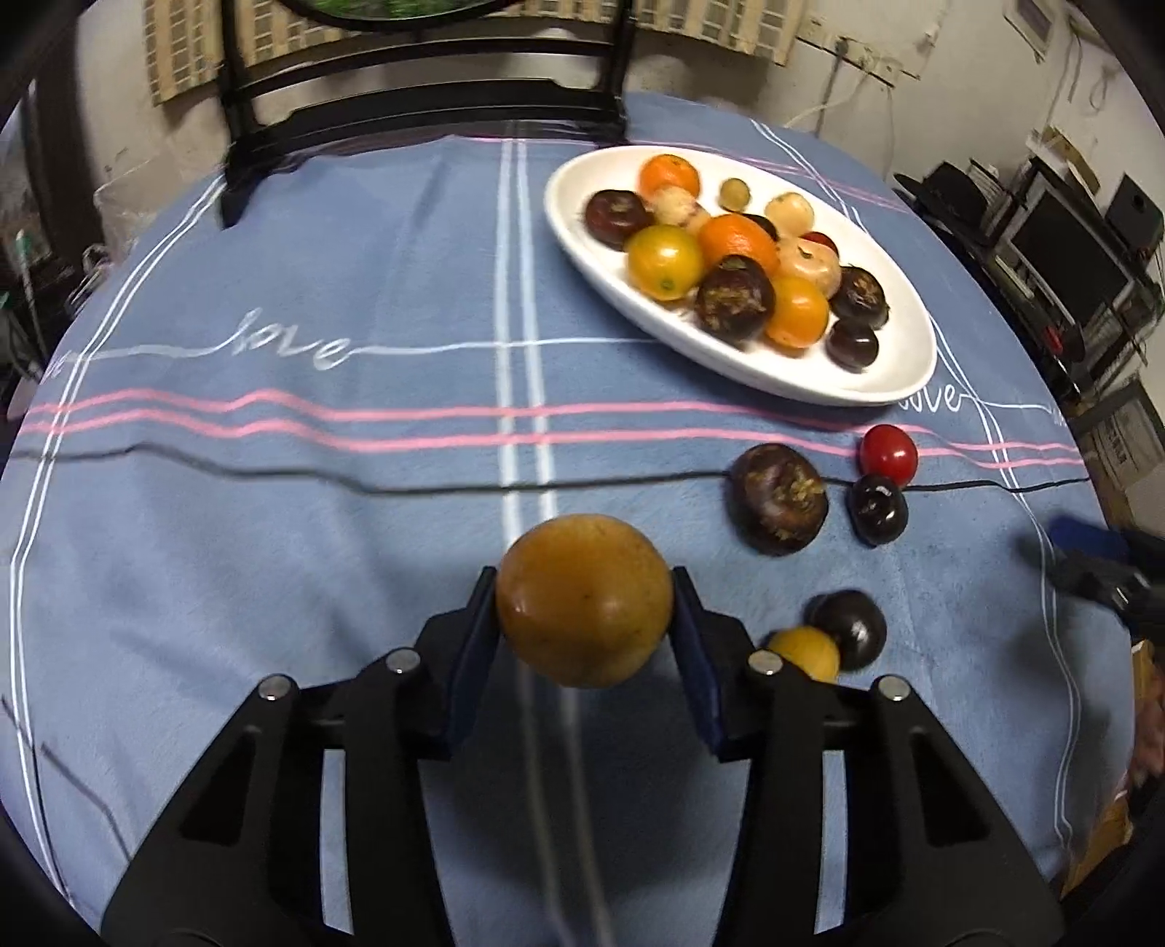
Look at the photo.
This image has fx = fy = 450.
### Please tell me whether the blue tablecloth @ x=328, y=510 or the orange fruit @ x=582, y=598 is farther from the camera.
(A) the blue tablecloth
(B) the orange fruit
(A) the blue tablecloth

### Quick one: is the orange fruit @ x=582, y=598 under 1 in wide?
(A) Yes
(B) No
(B) No

